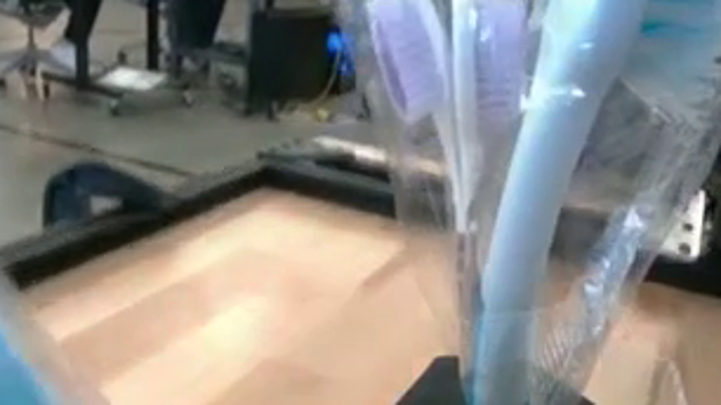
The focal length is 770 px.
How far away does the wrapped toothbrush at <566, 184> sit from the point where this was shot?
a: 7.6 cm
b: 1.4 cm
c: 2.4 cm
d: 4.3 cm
a
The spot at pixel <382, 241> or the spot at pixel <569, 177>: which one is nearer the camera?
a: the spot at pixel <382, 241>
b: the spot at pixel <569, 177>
b
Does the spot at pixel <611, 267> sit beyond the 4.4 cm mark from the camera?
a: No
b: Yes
b
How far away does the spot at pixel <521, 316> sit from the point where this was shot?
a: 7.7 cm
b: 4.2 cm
a
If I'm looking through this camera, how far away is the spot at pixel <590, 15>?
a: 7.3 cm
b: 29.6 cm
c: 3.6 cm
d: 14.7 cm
a
